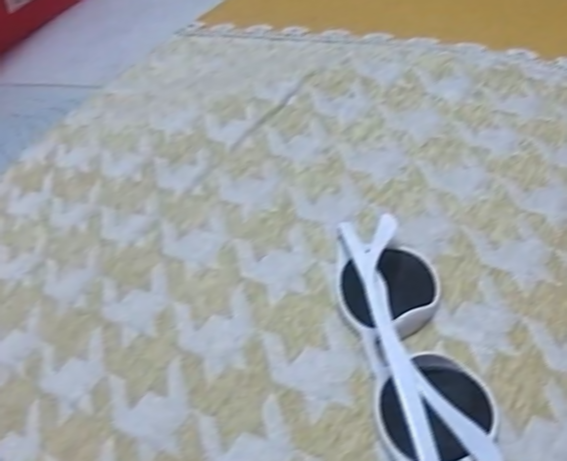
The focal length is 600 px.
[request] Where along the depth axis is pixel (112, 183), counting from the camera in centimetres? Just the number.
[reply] 34.8
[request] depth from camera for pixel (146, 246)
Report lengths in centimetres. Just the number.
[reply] 29.9
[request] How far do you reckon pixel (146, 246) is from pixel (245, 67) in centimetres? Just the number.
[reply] 18.0
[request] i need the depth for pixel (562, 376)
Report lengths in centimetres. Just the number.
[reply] 20.3
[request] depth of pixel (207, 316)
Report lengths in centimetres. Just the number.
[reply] 25.7
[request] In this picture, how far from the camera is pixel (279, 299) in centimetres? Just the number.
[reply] 25.6
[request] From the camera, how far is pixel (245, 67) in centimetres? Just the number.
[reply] 42.2
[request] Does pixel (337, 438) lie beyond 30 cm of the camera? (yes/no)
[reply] no
